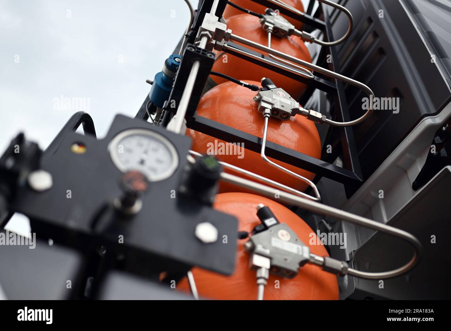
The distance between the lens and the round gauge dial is 38 inches.
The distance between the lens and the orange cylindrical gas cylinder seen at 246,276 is 44 inches.
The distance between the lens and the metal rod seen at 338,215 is 42 inches.
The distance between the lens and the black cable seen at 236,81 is 62 inches.
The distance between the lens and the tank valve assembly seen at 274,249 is 44 inches.
